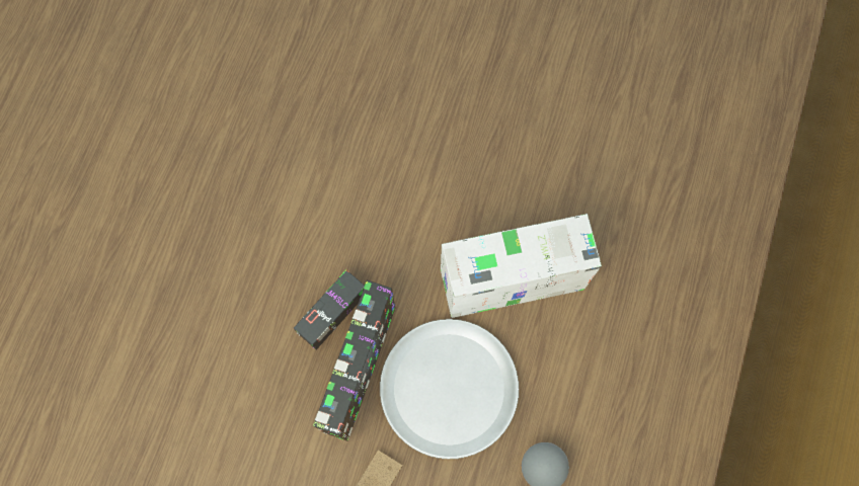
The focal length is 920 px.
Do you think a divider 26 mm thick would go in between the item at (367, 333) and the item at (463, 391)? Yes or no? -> No.
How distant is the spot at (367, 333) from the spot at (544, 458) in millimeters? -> Approx. 256 mm.
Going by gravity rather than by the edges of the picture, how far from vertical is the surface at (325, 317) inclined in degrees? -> Approx. 90 degrees.
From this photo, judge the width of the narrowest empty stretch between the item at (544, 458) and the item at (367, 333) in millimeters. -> Approx. 209 mm.
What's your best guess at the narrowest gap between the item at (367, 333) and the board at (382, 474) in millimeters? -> Approx. 38 mm.
